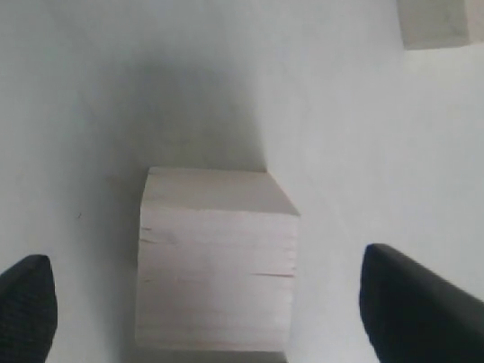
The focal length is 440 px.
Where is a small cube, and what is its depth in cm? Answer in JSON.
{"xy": [218, 230], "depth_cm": 13.6}
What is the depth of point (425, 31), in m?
0.16
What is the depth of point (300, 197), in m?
0.19
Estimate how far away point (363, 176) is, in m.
0.19
